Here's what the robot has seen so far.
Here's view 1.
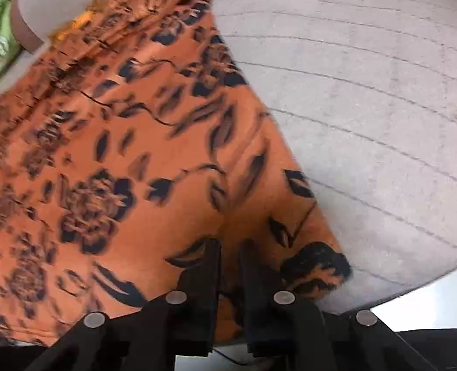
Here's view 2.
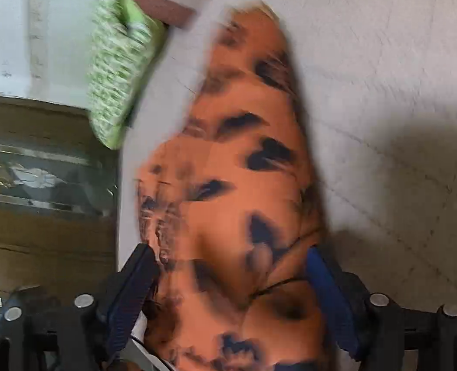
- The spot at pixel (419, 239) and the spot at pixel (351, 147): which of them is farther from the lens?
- the spot at pixel (351, 147)
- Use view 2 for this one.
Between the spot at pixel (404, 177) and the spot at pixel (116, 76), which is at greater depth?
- the spot at pixel (116, 76)
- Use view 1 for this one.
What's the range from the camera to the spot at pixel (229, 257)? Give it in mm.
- 136 mm
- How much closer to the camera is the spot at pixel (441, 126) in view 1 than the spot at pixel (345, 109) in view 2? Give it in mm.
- 32 mm
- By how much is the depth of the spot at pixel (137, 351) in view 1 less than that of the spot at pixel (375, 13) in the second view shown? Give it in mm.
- 63 mm
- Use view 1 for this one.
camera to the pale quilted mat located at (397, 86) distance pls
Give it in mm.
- 128 mm
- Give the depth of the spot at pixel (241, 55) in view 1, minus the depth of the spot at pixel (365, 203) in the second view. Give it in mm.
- 57 mm
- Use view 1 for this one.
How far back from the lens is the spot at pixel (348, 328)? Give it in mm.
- 67 mm
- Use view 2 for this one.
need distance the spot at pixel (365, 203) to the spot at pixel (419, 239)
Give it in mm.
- 37 mm
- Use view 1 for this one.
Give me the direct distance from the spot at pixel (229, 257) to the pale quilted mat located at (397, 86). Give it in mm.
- 139 mm
